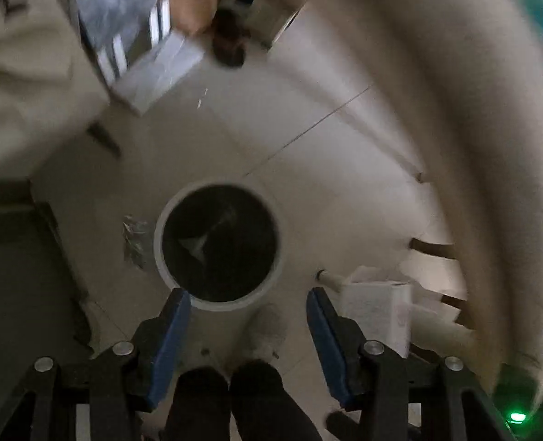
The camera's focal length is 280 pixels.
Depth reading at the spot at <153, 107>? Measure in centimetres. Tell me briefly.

Roughly 69.4cm from the viewpoint.

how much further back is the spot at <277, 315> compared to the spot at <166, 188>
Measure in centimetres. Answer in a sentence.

It's 12.1cm deeper.

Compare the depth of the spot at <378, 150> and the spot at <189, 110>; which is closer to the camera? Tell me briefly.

the spot at <189, 110>

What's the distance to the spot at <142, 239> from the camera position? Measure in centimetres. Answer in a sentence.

I'd say 69.6cm.

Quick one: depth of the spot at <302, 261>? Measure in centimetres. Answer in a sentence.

The spot at <302, 261> sits about 85.6cm away.

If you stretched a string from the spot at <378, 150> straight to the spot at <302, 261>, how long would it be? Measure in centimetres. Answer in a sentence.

They're about 47.6cm apart.

